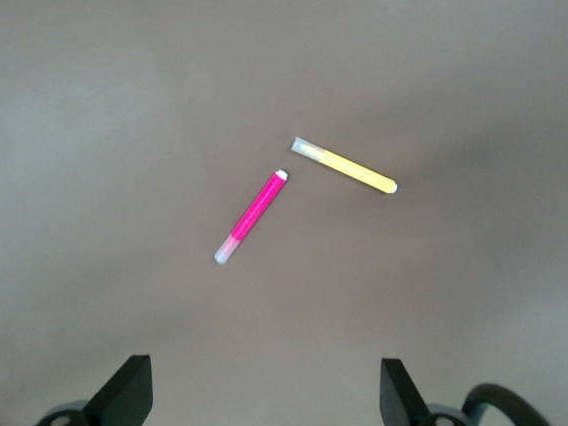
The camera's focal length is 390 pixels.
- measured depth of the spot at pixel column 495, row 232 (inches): 19.2
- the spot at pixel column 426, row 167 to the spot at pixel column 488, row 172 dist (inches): 3.1
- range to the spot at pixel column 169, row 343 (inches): 20.1
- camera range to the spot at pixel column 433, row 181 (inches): 18.3
